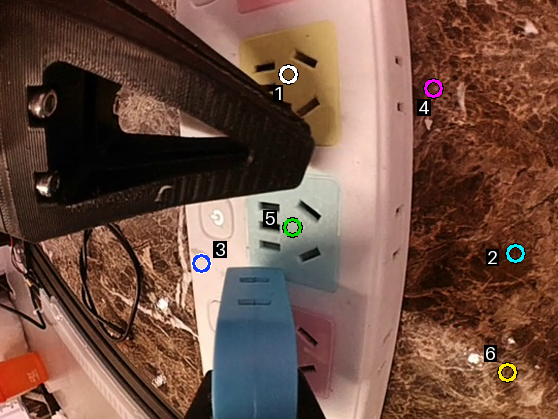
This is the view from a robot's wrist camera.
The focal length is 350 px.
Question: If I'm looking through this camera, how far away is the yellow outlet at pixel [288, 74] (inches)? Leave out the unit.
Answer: 3.7

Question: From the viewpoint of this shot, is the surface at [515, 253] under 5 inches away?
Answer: yep

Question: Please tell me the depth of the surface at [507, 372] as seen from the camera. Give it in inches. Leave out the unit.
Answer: 3.8

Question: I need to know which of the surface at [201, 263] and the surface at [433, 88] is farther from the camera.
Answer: surface at [201, 263]

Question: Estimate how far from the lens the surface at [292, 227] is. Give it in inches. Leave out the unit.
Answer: 4.1

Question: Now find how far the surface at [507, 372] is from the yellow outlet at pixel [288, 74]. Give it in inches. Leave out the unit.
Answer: 4.8

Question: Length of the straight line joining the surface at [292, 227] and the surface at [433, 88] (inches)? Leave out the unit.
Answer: 2.4

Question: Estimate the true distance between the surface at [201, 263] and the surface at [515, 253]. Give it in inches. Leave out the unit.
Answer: 4.3

